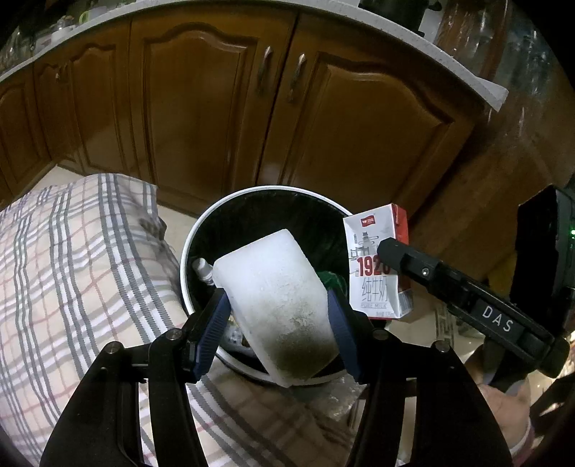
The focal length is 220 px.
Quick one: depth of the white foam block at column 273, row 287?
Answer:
approx. 107 millimeters
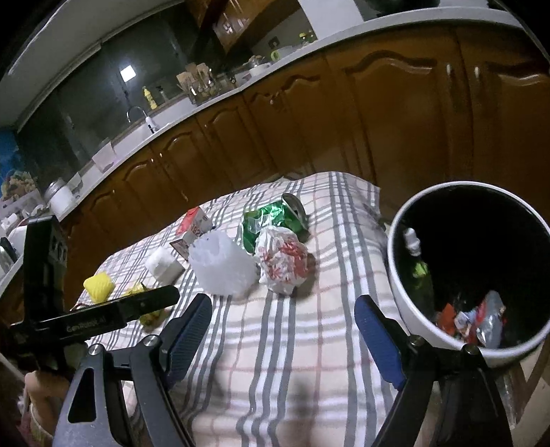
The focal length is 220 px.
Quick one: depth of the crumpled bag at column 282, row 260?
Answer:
approx. 192 millimeters
